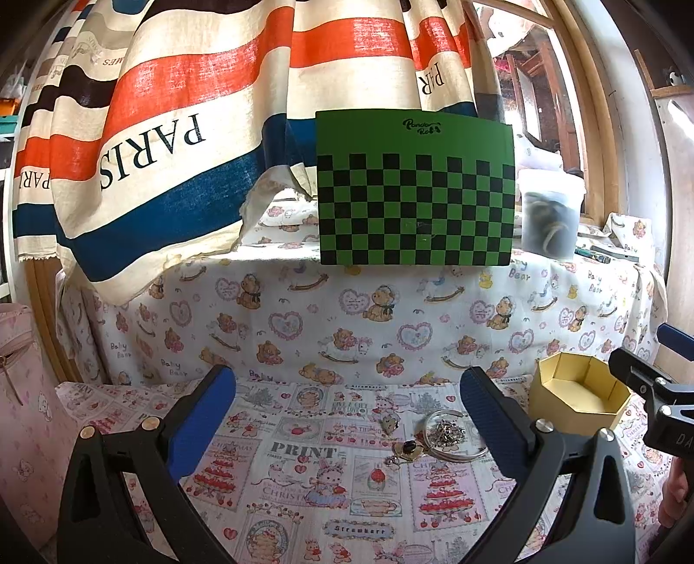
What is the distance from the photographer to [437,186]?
19.4cm

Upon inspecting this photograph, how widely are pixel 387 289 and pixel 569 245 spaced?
237 mm

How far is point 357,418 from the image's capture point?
0.749ft

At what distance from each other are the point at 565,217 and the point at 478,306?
160 millimetres

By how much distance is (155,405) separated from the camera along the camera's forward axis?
0.763 ft

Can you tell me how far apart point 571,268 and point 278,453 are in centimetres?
35.3

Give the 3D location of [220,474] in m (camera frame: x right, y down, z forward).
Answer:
(-0.099, 0.146, 0.157)

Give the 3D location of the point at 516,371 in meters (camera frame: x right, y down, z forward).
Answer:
(0.212, 0.101, 0.269)

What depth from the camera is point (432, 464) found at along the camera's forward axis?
0.171 metres

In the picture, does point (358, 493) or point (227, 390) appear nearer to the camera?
point (227, 390)

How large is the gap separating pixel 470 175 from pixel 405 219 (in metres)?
0.069

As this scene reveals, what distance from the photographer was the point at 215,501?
131mm

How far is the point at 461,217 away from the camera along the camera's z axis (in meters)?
0.201

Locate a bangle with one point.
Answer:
(453, 440)

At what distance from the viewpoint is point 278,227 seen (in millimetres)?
349

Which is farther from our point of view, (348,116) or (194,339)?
(194,339)

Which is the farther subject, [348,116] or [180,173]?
[180,173]

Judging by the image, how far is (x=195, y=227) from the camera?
0.766 ft
